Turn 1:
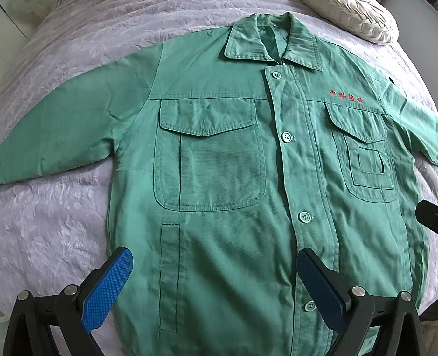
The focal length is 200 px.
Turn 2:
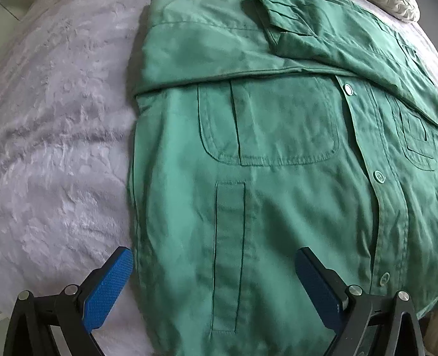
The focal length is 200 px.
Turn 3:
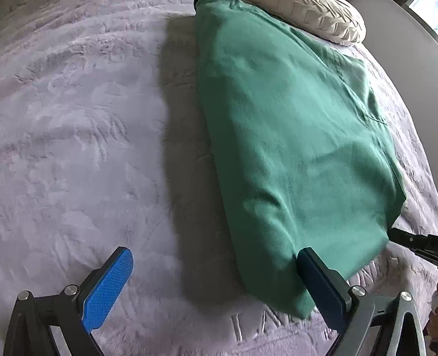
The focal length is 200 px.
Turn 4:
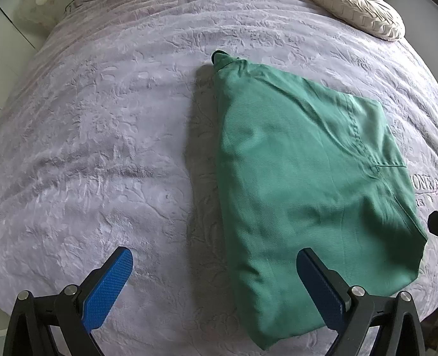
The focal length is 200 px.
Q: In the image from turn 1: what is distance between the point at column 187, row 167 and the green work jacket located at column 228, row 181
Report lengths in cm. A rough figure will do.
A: 5
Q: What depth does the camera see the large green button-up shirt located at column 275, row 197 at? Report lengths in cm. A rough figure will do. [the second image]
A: 17
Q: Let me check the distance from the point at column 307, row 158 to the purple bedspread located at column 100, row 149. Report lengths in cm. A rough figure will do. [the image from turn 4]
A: 28
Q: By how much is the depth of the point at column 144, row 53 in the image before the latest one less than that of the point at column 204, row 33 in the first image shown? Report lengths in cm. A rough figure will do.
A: 11
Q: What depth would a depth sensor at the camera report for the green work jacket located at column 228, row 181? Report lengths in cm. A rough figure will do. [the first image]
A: 23
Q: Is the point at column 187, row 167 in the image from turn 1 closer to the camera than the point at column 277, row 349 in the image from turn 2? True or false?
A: False.
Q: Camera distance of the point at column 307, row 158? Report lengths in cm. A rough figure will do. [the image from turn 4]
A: 19
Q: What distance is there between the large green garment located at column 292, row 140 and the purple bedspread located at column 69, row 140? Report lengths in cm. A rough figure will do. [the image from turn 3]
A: 18
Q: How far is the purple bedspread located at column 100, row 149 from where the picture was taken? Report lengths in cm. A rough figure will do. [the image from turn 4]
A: 25
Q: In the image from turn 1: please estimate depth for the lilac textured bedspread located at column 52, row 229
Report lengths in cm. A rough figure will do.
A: 21
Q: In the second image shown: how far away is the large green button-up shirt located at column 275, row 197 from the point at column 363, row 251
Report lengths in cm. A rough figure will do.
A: 12
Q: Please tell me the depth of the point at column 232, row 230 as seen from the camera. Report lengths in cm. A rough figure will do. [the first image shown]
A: 21
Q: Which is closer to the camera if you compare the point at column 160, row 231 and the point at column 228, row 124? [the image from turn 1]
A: point at column 160, row 231
